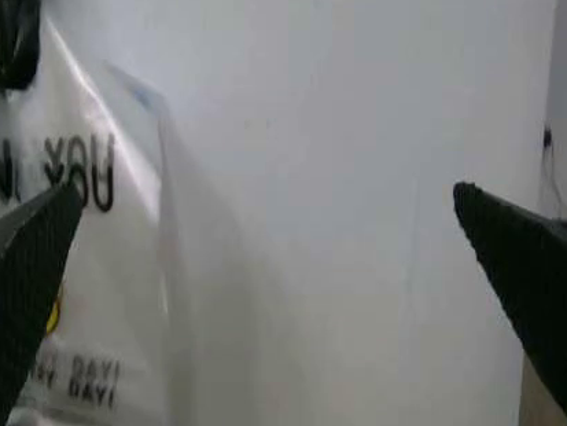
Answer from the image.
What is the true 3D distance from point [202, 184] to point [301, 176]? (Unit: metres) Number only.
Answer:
0.096
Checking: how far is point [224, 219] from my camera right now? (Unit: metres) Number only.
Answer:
0.433
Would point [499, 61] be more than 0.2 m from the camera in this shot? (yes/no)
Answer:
Yes.
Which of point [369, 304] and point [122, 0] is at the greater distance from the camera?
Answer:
point [369, 304]
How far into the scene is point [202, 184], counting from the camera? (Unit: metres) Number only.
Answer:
0.425
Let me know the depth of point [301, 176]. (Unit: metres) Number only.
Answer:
0.437
